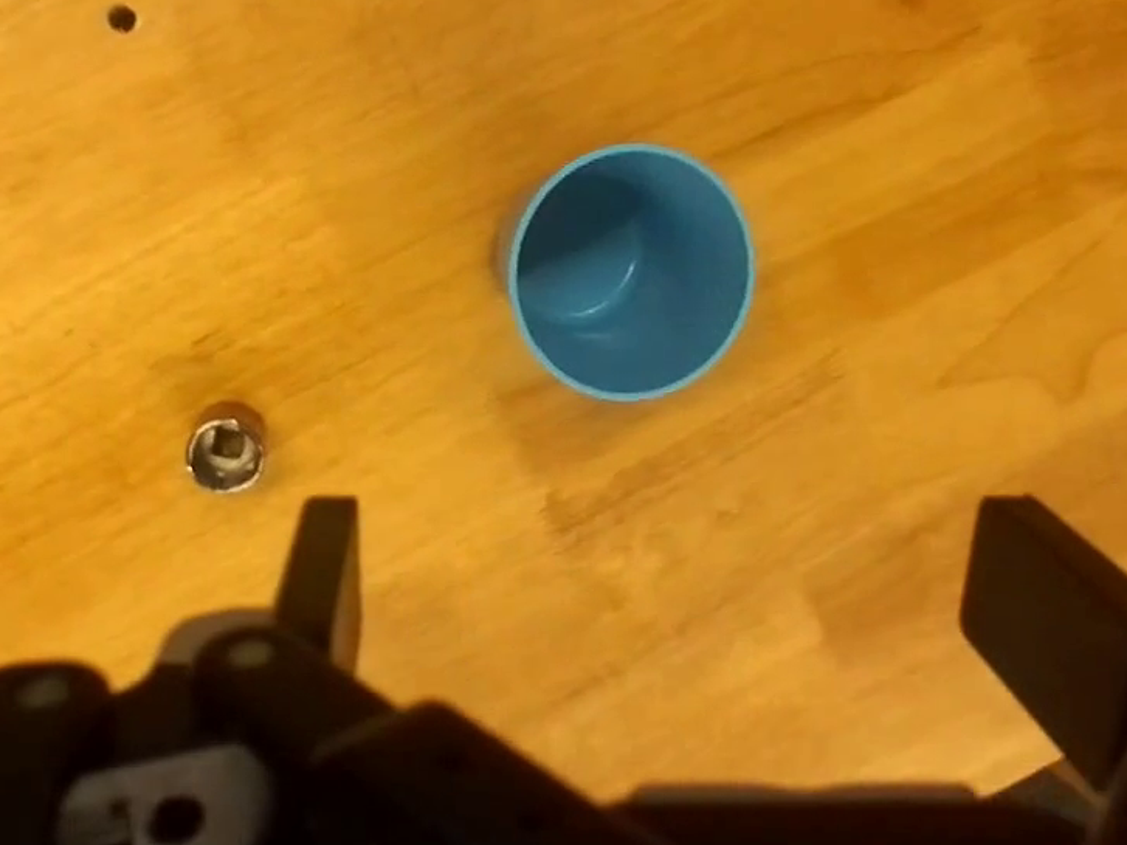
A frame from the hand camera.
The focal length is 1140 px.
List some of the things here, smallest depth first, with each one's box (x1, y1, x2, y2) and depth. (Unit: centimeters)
- silver metal socket: [184, 402, 267, 493], 40.5 cm
- blue plastic cup: [499, 144, 755, 402], 41.4 cm

